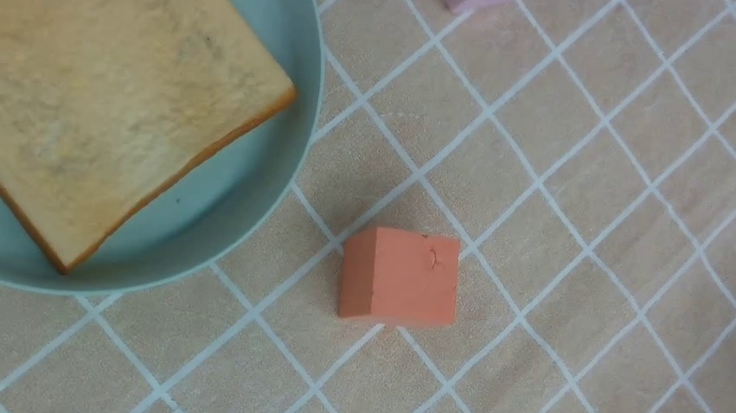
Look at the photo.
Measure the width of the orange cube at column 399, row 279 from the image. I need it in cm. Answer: 4.6 centimetres
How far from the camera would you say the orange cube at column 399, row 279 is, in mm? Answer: 300 millimetres
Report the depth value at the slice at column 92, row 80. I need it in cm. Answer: 28.7 centimetres
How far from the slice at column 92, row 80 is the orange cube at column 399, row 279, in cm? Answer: 13.7 centimetres
